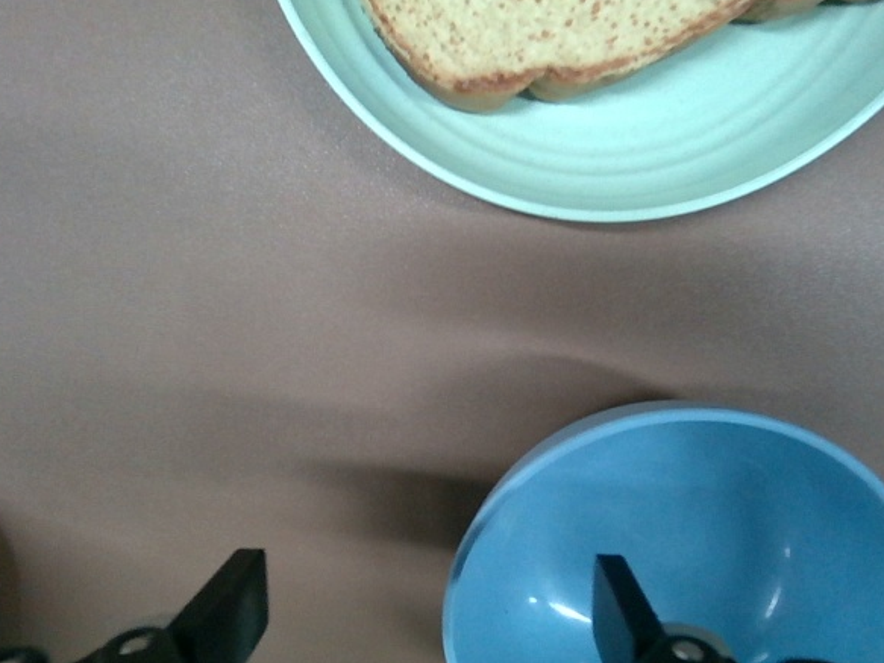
Please report the left/right offset of the blue bowl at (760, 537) from the gripper. Reply in plain English.
The side-to-side move that centers the gripper on the blue bowl is 0.112 m right.
How far does the hand have to reach forward to get level with the blue bowl? Reply in plain English.
To be level with the blue bowl, the gripper must still advance 0.038 m.
